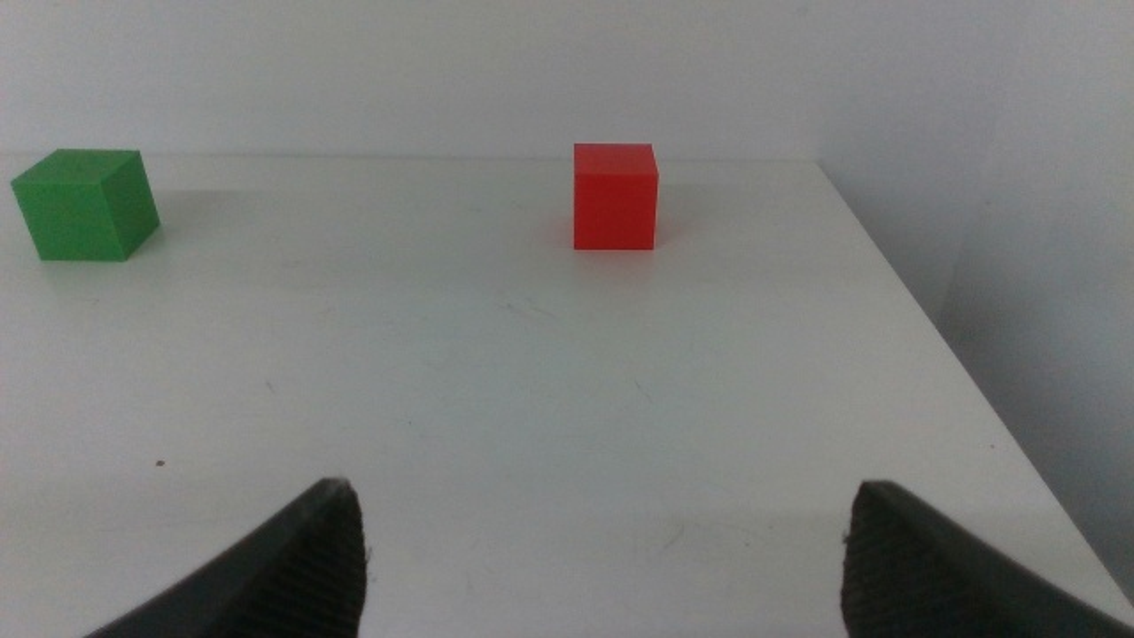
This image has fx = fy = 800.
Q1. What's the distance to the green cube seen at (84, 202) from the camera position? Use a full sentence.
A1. The distance from the camera to the green cube seen at (84, 202) comes out to 18.1 inches.

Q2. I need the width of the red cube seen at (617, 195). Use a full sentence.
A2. The red cube seen at (617, 195) measures 1.9 inches across.

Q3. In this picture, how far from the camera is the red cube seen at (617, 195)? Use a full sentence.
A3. The estimated depth of the red cube seen at (617, 195) from the camera is 18.7 inches.

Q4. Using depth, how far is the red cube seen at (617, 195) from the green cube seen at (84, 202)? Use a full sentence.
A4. A straight line from the red cube seen at (617, 195) to the green cube seen at (84, 202) would be 12.1 inches long.

